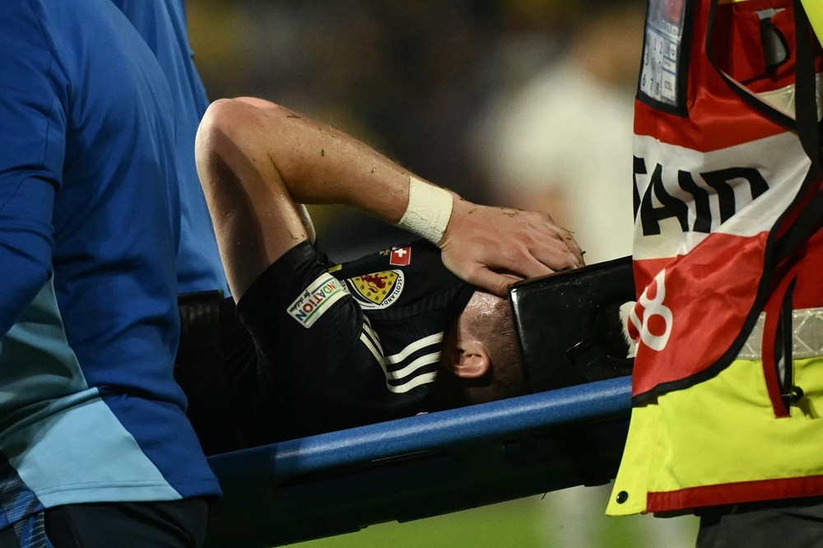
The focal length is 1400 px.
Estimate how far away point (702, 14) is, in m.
1.160
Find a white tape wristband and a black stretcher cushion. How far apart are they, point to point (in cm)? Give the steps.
White tape wristband: pixel (427, 211), depth ≈ 168.9 cm
Black stretcher cushion: pixel (574, 324), depth ≈ 159.2 cm
Gap in the image plane ≈ 21.3 cm
Depth gap = 168.9 - 159.2 = 9.7 cm
Distance = √(gap in the image plane² + depth gap²) = √(21.3² + 9.7²) = 23.4 cm
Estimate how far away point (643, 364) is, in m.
1.210
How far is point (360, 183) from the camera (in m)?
1.673
